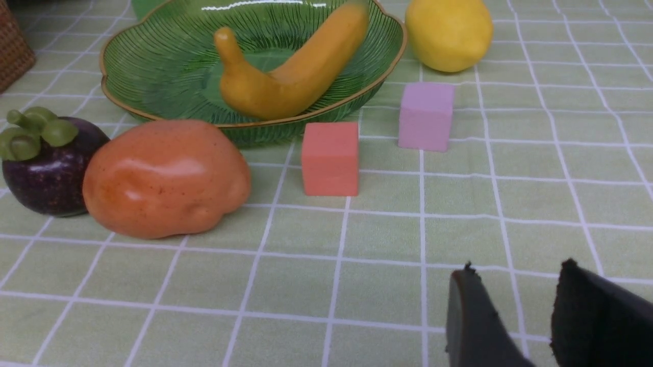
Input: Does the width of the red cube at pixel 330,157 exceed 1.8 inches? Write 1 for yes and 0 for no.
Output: 0
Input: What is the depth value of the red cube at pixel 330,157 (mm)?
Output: Roughly 279 millimeters
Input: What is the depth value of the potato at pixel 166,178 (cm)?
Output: Roughly 25.4 centimeters
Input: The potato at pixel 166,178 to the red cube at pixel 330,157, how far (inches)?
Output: Roughly 3.7 inches
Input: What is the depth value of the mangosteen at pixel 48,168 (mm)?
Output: Roughly 278 millimeters
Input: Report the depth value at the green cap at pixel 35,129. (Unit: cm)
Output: Roughly 27.6 centimeters
